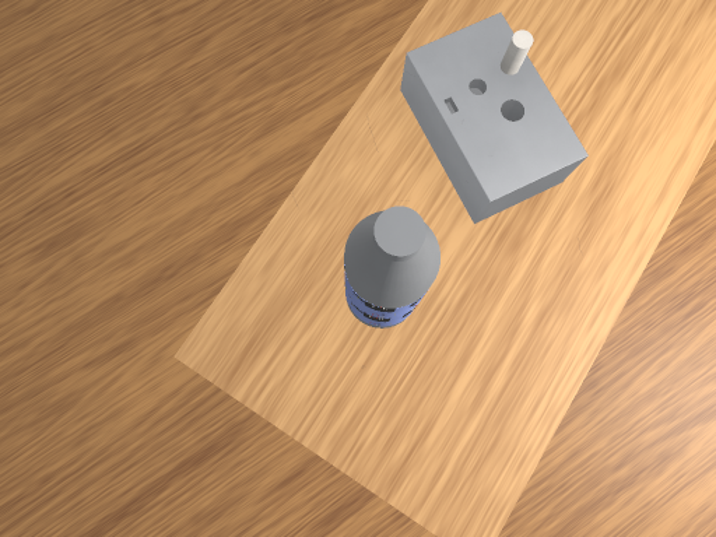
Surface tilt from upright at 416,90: 0°
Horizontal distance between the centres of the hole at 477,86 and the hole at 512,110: 1.4 inches
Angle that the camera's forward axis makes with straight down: 13°
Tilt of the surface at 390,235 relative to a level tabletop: 0°
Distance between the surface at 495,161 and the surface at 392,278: 7.2 inches
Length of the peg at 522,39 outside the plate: 1.5 inches
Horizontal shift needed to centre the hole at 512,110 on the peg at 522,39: 1.7 inches
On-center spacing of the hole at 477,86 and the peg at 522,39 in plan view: 1.4 inches
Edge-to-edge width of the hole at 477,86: 0.6 inches
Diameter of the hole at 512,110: 0.8 inches
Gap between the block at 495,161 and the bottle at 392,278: 3.0 inches
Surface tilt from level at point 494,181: 0°
